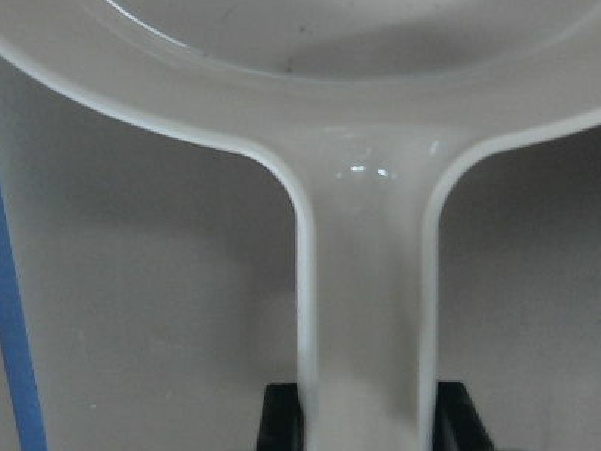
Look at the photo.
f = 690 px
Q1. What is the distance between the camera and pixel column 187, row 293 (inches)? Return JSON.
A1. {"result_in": 9.1}

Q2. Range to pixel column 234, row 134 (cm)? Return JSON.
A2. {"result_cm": 15.4}

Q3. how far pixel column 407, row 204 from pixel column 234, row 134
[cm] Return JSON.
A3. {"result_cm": 4.2}

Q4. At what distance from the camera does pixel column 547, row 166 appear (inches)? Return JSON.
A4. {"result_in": 8.6}

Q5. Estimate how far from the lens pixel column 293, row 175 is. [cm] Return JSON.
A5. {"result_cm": 15.3}

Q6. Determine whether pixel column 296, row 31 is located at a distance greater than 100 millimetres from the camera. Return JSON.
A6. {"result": true}

